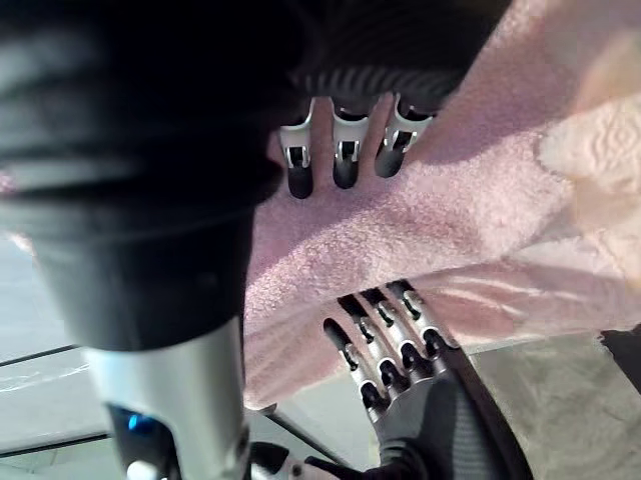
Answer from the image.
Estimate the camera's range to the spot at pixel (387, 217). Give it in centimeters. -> 16.7 centimeters
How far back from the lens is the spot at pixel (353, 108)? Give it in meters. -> 0.107 meters
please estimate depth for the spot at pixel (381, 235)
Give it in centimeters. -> 16.7 centimeters
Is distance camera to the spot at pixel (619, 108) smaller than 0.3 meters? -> yes
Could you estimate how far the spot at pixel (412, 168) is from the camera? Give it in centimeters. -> 16.4 centimeters
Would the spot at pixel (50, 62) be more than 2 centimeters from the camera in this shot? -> yes
